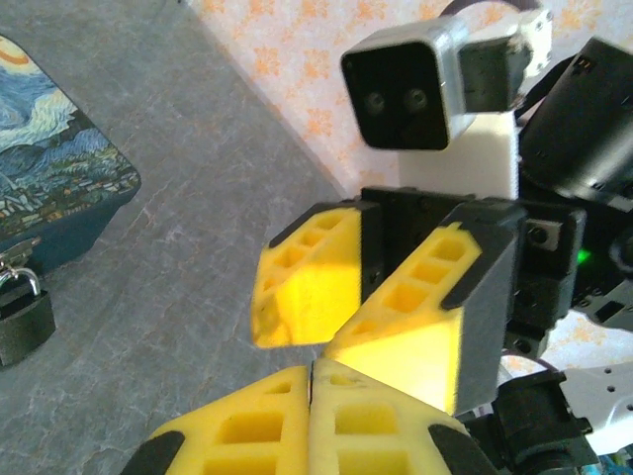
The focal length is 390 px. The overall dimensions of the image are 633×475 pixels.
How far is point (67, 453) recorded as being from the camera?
20.5 centimetres

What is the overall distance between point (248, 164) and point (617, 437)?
0.464 metres

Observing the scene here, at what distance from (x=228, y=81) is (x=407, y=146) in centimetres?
52.1

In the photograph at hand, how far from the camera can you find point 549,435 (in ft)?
1.122

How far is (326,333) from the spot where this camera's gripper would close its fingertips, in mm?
58

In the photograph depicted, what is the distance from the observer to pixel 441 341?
0.326ft

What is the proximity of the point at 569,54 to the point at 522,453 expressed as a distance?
50.8 cm

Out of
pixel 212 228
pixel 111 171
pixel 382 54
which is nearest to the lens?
pixel 382 54

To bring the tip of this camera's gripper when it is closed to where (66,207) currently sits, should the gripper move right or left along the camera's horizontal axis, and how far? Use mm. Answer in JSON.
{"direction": "left", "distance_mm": 129}

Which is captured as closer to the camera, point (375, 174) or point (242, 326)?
point (242, 326)

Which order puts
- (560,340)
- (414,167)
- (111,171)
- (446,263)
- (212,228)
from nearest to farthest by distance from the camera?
(446,263)
(414,167)
(111,171)
(212,228)
(560,340)

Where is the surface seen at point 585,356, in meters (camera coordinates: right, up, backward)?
(0.455, -0.197, -0.641)

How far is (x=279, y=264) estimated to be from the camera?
5.67 inches

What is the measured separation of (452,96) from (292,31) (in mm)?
600

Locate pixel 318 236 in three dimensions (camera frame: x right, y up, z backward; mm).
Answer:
(3, 1, -150)

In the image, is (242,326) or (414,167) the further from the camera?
(242,326)

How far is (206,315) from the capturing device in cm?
31.9

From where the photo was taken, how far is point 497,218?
127mm

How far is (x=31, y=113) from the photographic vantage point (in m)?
0.218

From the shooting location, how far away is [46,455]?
0.198m

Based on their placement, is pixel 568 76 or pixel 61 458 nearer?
pixel 568 76

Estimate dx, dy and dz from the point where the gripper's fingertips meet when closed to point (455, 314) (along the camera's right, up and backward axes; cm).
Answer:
(3.6, 1.5, -0.5)

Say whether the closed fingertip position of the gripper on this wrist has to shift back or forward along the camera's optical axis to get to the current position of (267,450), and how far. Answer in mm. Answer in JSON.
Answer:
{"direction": "back", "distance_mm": 35}

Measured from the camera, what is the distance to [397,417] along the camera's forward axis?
0.220ft

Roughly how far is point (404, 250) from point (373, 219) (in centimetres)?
2.0

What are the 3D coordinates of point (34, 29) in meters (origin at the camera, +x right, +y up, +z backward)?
(-0.265, 0.200, -0.369)

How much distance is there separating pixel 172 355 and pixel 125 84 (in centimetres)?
30.3
